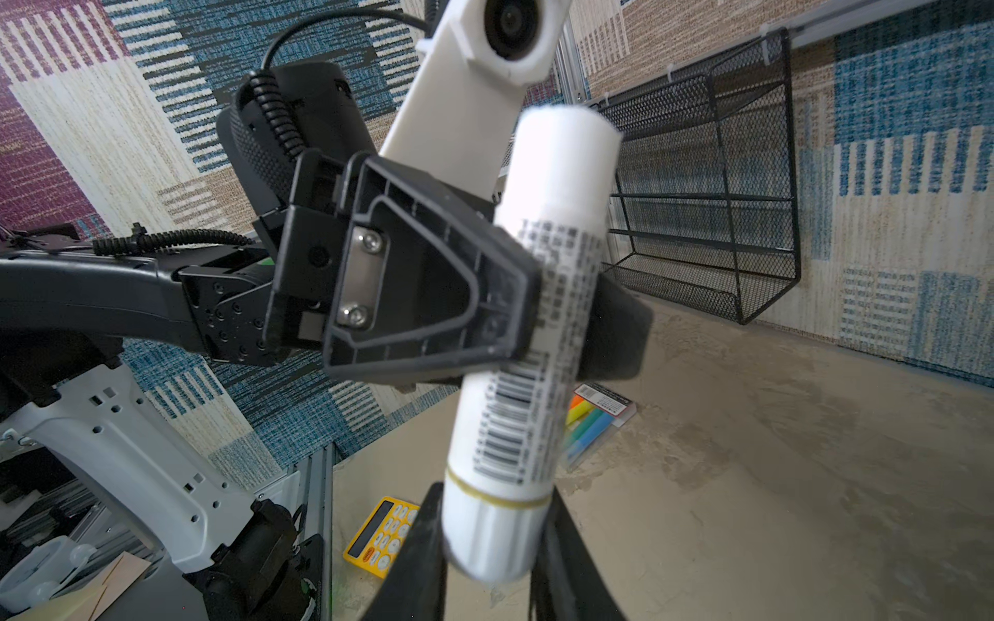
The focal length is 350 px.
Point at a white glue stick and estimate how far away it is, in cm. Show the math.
Pixel: (564, 158)
Endpoints: (481, 580), (573, 107)
Span in the image = sqrt((573 - 481)**2 + (580 - 107)**2) = 482 px
Actual span ~ 8.8 cm
Distance from the camera = focal length * actual span / span in the image = 350 * 8.8 / 482 = 6.4 cm
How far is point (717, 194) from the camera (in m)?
0.54
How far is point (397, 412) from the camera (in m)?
0.75
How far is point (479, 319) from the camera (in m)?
0.07
